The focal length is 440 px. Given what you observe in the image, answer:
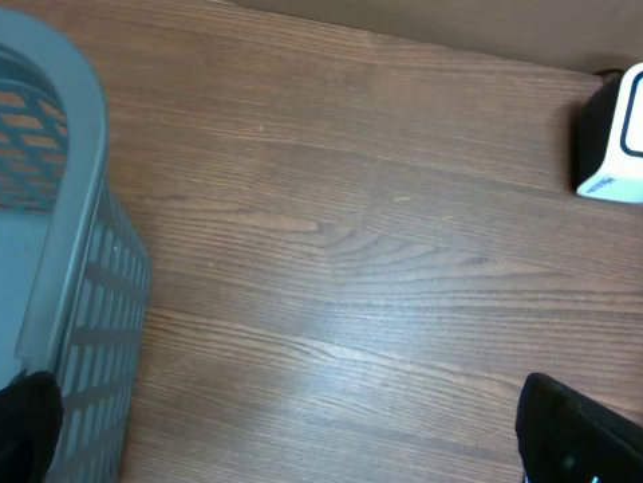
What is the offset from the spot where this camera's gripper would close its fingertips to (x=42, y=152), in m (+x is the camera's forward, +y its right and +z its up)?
(0.188, -0.183, 0.096)

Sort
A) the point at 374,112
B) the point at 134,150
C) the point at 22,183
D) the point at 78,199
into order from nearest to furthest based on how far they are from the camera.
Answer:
the point at 78,199 → the point at 22,183 → the point at 134,150 → the point at 374,112

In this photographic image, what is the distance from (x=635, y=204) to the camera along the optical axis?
522 millimetres

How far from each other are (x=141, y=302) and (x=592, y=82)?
1.903 ft

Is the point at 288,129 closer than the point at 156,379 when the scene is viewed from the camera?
No

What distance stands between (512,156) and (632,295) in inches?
7.73

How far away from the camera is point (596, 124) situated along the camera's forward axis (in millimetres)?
491

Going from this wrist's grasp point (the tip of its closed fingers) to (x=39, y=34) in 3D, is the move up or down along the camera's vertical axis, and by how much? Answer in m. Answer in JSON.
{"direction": "up", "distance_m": 0.127}

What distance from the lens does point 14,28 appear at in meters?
0.184

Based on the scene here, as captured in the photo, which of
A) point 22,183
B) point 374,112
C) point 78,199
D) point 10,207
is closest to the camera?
point 78,199

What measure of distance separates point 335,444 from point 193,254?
0.785 feet

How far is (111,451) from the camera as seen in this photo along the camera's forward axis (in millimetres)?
347

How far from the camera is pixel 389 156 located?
50.5 cm

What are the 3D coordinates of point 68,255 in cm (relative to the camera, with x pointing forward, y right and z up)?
(16.3, -10.0, -0.6)

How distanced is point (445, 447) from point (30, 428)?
1.412 ft

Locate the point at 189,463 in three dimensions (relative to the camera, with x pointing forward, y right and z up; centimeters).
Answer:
(40.5, -12.7, -21.3)

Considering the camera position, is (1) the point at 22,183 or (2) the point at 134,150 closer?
(1) the point at 22,183

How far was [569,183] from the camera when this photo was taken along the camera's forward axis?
521mm

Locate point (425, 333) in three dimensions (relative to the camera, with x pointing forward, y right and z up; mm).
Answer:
(461, 106, -95)

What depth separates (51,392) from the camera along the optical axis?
0.288 feet

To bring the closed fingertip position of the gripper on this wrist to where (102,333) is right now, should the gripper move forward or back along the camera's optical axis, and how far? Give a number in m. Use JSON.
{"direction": "forward", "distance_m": 0.178}

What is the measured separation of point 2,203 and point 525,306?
54.7cm

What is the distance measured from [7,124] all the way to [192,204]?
22.2cm

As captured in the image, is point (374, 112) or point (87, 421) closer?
point (87, 421)

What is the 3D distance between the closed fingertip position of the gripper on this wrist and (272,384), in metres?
0.356

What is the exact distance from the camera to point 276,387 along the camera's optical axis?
0.431 meters

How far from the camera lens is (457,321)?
467 millimetres
